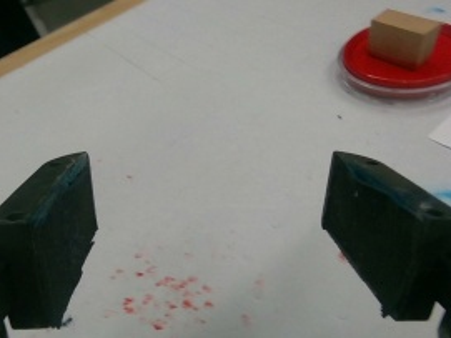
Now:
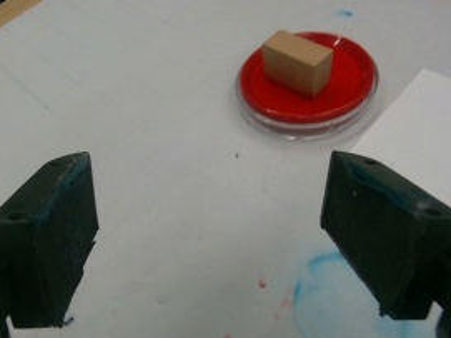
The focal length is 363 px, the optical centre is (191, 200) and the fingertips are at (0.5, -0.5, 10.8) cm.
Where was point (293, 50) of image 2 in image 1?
[401, 23]
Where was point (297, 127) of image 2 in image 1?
[398, 92]
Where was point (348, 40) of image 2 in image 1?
[448, 25]
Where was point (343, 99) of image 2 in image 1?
[445, 70]
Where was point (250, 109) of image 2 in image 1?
[352, 76]
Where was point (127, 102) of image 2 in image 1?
[230, 75]
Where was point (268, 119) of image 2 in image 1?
[370, 85]
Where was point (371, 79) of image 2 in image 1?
out of view
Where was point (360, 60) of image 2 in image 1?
out of view
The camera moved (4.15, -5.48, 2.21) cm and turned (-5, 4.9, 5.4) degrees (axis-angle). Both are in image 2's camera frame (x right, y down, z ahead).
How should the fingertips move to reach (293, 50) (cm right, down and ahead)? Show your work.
In image 1: (401, 23)
Lens distortion: small
With the camera's turn undone = (401, 23) rotated by (5, -4.9, -5.4) degrees = (352, -27)
Disparity in y = -27 - 50 = -77 px
Pixels from centre = -27 - 200 = -227 px
Depth = (focal length * move down - pixels from centre * move ahead) / disparity = (363 * (-5.48) - (-227) * 2.21) / (-77) = (-1989.24 - (-501.67)) / (-77) = -1487.57 / (-77) = 19.3 cm
Right of the camera = (x - centre x) * depth / focal length = (293 - 191) * 19.3 / 363 = 5.4 cm
Down from the camera = (y - centre y) * depth / focal length = (50 - 200) * 19.3 / 363 = -8.0 cm
Offset = (right, down, depth) - fingertips = (5.4, -8.0, 19.3) - (0.5, -0.5, 10.8) = (4.9, -7.5, 8.5) cm
Between the fingers? no
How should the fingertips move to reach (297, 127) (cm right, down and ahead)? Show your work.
In image 1: (398, 92)
Lens distortion: small
With the camera's turn undone = (398, 92) rotated by (5, -4.9, -5.4) degrees = (352, 44)
Disparity in y = 44 - 127 = -83 px
Pixels from centre = 44 - 200 = -156 px
Depth = (focal length * move down - pixels from centre * move ahead) / disparity = (363 * (-5.48) - (-156) * 2.21) / (-83) = (-1989.24 - (-344.76)) / (-83) = -1644.48 / (-83) = 19.8 cm
Right of the camera = (x - centre x) * depth / focal length = (297 - 191) * 19.8 / 363 = 5.8 cm
Down from the camera = (y - centre y) * depth / focal length = (127 - 200) * 19.8 / 363 = -4.0 cm
Offset = (right, down, depth) - fingertips = (5.8, -4.0, 19.8) - (0.5, -0.5, 10.8) = (5.3, -3.5, 9.0) cm
Between the fingers? no
